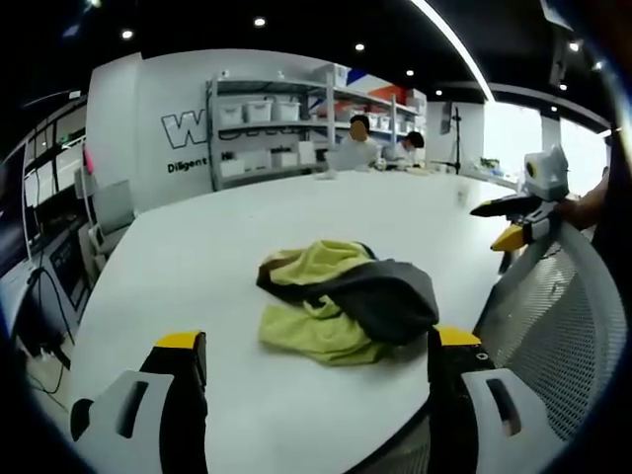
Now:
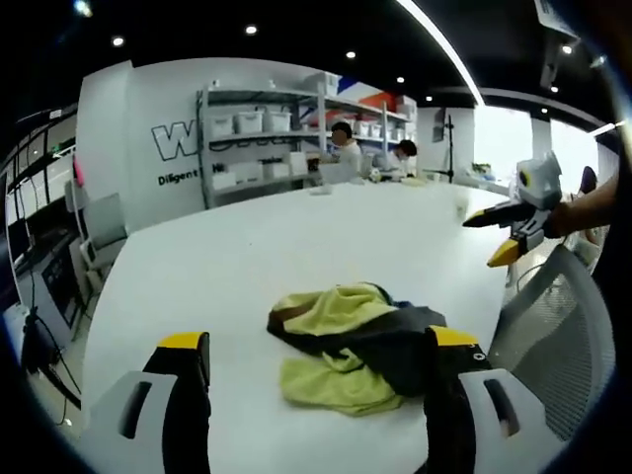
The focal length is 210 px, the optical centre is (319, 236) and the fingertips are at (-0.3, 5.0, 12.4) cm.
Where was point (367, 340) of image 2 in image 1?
[345, 286]
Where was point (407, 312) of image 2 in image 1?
[387, 264]
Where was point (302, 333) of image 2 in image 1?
[287, 283]
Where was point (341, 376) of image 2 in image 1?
[317, 322]
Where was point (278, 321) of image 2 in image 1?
[266, 272]
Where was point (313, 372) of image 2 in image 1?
[291, 318]
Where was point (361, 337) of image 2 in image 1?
[339, 284]
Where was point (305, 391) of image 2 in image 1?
[280, 334]
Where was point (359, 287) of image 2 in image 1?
[344, 243]
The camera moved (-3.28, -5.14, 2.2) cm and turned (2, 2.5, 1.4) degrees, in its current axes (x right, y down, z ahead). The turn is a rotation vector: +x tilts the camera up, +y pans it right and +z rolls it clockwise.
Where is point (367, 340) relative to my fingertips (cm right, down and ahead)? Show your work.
In image 1: (345, 286)
Lens distortion: too large to triangulate
Estimated depth ≈ 20.8 cm
Right of the camera ≈ 5.3 cm
Down from the camera ≈ 11.5 cm
From the fingertips = (right, down, depth) − fingertips = (5.3, 11.5, 20.8) − (-0.3, 5.0, 12.4) = (5.6, 6.5, 8.4) cm
Between the fingers? no
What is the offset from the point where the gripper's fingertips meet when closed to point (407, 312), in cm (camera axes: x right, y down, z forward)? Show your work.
In image 1: (387, 264)
Lens distortion: too large to triangulate
Estimated depth ≈ 22.3 cm
Right of the camera ≈ 10.4 cm
Down from the camera ≈ 9.0 cm
From the fingertips = (right, down, depth) − fingertips = (10.4, 9.0, 22.3) − (-0.3, 5.0, 12.4) = (10.7, 4.0, 9.9) cm
Between the fingers? no
